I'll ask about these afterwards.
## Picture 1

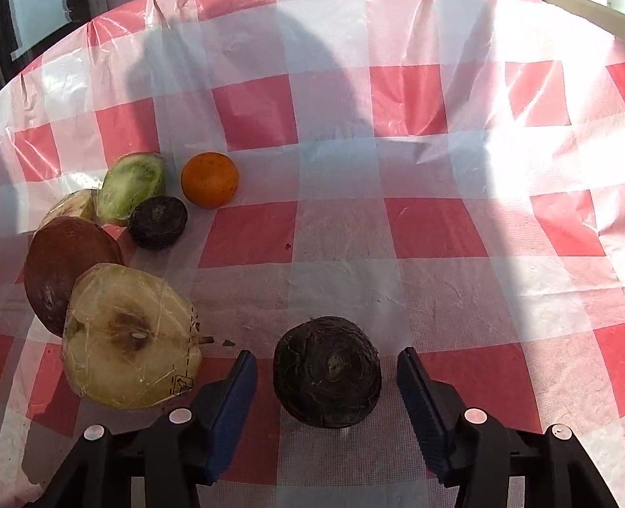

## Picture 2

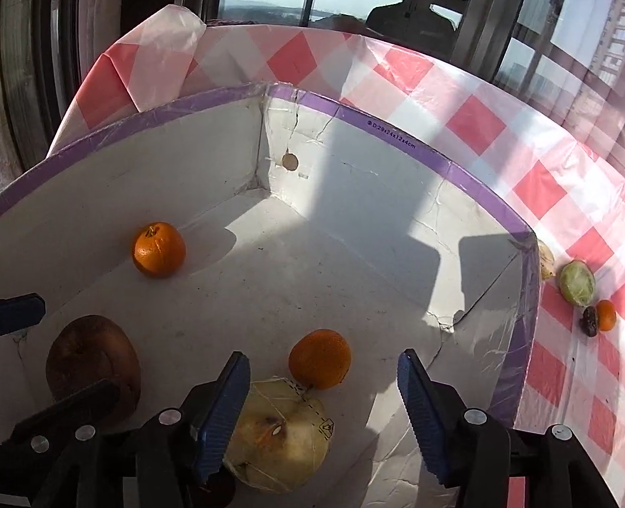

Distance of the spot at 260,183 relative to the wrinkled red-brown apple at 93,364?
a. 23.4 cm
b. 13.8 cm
a
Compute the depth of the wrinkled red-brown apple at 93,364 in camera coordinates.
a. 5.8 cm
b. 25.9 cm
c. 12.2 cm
c
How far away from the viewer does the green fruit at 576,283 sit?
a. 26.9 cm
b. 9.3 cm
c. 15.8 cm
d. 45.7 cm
a
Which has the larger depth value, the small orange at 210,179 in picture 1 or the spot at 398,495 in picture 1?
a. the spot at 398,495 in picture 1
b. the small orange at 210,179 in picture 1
b
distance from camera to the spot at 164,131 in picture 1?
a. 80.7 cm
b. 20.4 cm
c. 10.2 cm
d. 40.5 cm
b
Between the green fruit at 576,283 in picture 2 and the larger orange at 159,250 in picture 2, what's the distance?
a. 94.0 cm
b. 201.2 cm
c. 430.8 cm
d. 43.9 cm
d
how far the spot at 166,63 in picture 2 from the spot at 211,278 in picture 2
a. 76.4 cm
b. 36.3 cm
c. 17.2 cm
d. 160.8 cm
c
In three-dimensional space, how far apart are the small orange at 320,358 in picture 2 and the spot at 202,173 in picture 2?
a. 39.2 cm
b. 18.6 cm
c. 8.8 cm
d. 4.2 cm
b
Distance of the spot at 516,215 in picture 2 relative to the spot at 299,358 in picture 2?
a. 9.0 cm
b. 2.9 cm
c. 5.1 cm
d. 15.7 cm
d
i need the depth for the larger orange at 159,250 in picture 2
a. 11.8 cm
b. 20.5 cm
b
